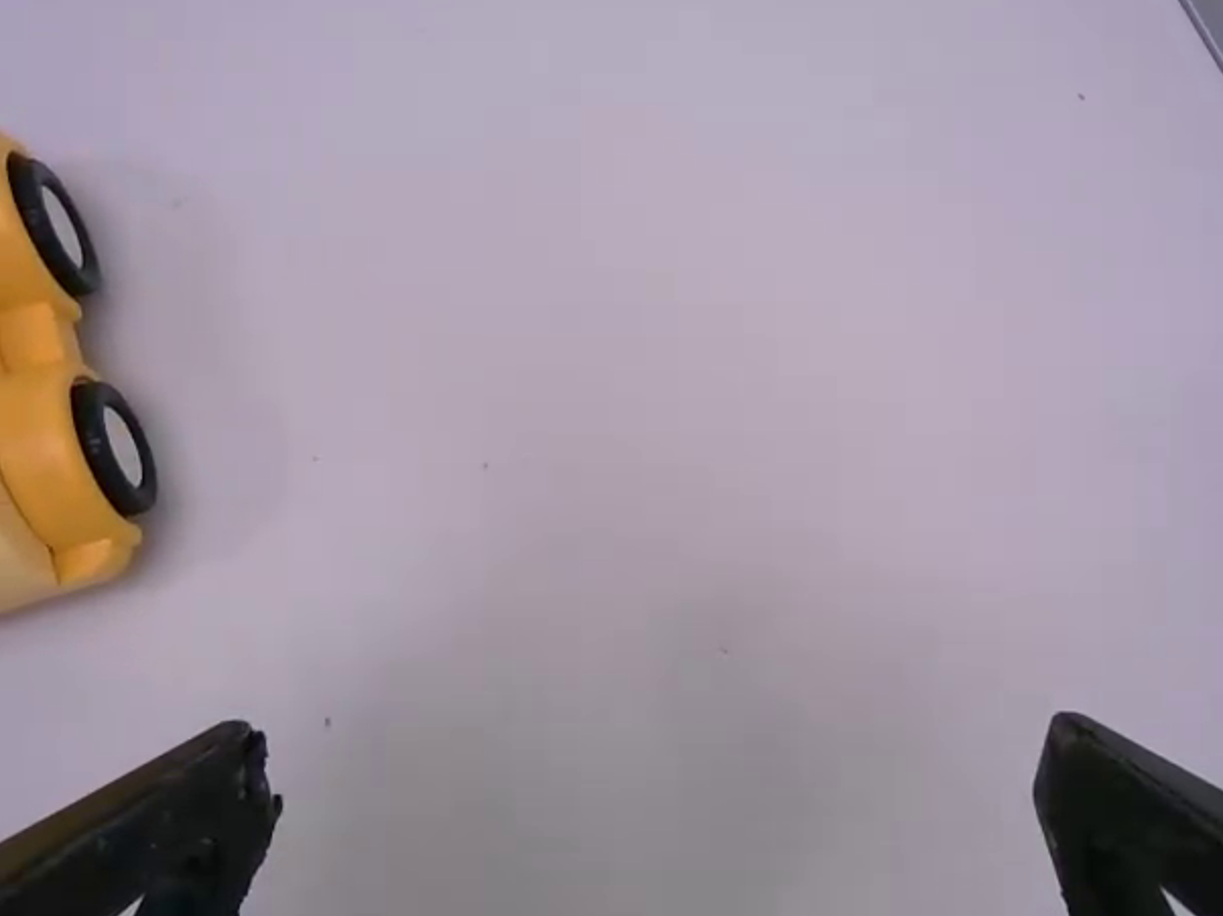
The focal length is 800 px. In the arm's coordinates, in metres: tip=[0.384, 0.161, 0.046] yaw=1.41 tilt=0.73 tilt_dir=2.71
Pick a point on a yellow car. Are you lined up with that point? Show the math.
Yellow car: at (74, 462)
Spot straight below the gripper: (568, 723)
Gap right in the picture: about -0.089 m
Gap up in the picture: about 0.044 m
Picture right, in the arm's axes = (cos(yaw), sin(yaw)) = (cos(1.41), sin(1.41)) = (0.160, 0.987)
Picture up, in the arm's axes = (-sin(yaw), cos(yaw)) = (-0.987, 0.160)
Move = gap right * picture right + gap up * picture up = -0.089 * (0.160, 0.987) + 0.044 * (-0.987, 0.160) = (-0.058, -0.081) m
New position = tip + move = (0.384, 0.161) + (-0.058, -0.081) = (0.326, 0.080) m
Distance to move = sqrt((-0.058)^2 + (-0.081)^2) = 0.100 m
Lined up (within 0.02 m)? 0.100 >= 0.02, so no
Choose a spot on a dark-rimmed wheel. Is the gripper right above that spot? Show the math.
Dark-rimmed wheel: at (114, 447)
Spot straight below the gripper: (568, 723)
Gap right in the picture: about -0.086 m
Gap up in the picture: about 0.049 m
Picture right, in the arm's axes = (cos(yaw), sin(yaw)) = (cos(1.41), sin(1.41)) = (0.160, 0.987)
Picture up, in the arm's axes = (-sin(yaw), cos(yaw)) = (-0.987, 0.160)
Move = gap right * picture right + gap up * picture up = -0.086 * (0.160, 0.987) + 0.049 * (-0.987, 0.160) = (-0.062, -0.077) m
New position = tip + move = (0.384, 0.161) + (-0.062, -0.077) = (0.322, 0.084) m
Distance to move = sqrt((-0.062)^2 + (-0.077)^2) = 0.099 m
Lined up (within 0.02 m)? 0.099 >= 0.02, so no
